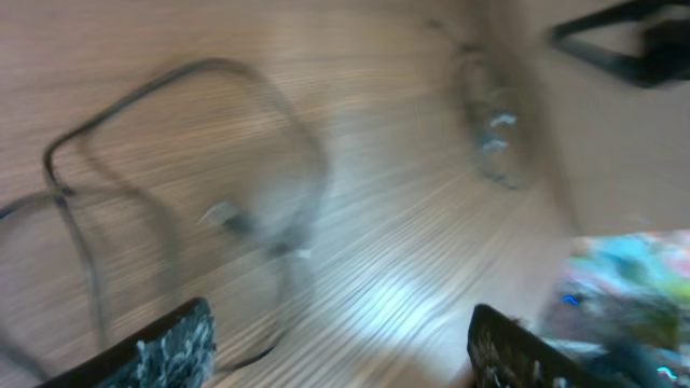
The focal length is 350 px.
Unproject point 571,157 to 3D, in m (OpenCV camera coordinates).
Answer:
(0.476, -0.078, 0.731)

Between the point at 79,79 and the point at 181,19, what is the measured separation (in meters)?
0.084

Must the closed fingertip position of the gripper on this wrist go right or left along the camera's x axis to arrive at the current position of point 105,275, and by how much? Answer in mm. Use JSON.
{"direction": "left", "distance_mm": 137}

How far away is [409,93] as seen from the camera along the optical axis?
42.7 centimetres

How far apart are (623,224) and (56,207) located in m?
0.923

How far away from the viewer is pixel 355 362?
0.310m

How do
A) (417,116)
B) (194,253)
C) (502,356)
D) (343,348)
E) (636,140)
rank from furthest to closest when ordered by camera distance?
(636,140) > (417,116) > (343,348) > (194,253) > (502,356)

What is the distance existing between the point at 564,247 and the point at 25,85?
0.844 metres

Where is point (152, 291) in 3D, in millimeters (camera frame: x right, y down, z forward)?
(-119, 59, 213)

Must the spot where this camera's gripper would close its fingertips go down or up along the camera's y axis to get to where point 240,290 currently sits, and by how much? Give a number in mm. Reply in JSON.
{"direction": "down", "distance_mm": 35}

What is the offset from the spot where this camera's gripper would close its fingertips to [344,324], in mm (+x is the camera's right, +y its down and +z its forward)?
(0, 81, 213)

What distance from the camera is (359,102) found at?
1.194 ft

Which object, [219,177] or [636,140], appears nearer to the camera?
[219,177]

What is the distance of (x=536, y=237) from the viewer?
630 millimetres

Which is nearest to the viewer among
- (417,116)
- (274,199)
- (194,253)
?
(194,253)

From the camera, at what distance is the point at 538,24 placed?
671 mm

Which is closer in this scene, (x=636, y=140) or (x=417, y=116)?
(x=417, y=116)

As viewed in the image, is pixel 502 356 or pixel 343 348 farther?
pixel 343 348

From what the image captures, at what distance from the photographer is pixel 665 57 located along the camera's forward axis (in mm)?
238

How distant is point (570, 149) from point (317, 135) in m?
0.642

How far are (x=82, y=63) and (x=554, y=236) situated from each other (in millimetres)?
772

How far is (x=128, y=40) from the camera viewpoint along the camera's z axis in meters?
0.225

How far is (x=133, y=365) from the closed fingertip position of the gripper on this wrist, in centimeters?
5.0

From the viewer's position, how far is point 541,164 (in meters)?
0.703

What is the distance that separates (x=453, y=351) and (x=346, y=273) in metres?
0.194

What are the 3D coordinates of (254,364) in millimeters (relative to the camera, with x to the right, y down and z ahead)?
(-65, 121, 249)

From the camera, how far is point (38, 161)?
0.609 ft
